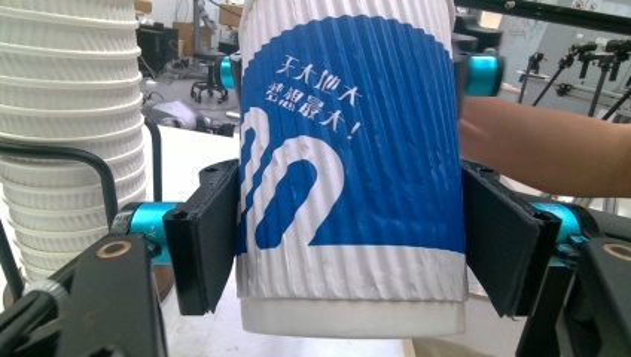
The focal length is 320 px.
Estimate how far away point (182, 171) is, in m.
0.435
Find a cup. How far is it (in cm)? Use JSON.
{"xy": [350, 149], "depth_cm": 7.5}
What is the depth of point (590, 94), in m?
1.675
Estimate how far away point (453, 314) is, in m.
0.073
